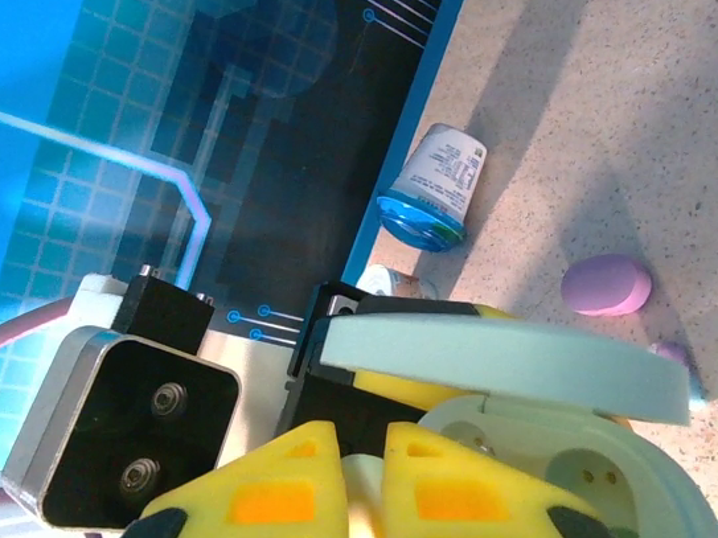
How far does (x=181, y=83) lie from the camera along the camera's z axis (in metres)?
0.611

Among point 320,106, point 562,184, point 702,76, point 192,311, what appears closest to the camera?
point 192,311

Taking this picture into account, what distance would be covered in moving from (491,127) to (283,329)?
0.398 meters

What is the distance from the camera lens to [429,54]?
2.359 feet

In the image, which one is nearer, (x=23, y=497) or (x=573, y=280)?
(x=23, y=497)

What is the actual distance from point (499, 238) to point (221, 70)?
39.3cm

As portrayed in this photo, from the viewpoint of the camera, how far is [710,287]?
320 millimetres

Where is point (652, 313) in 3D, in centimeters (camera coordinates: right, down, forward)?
(19.7, 3.0, 34.7)

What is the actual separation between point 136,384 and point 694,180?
368mm

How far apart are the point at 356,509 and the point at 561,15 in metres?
0.544

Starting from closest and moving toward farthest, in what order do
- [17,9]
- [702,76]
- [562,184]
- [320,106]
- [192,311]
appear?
[192,311], [702,76], [562,184], [17,9], [320,106]

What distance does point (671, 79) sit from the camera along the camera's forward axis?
0.380 meters

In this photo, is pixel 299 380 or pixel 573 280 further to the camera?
pixel 573 280

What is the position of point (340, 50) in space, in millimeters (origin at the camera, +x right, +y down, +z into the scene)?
(-25, -291, 683)

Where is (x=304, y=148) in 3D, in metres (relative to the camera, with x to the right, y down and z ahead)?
(-0.073, -0.162, 0.696)

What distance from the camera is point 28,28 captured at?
0.534 m

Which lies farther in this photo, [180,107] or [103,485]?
[180,107]

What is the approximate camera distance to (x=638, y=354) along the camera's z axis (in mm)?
61

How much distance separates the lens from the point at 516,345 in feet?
0.207

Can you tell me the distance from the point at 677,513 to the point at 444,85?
0.637 metres

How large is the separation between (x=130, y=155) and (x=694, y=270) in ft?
1.890

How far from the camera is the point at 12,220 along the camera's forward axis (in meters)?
0.572

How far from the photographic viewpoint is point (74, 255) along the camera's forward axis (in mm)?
608
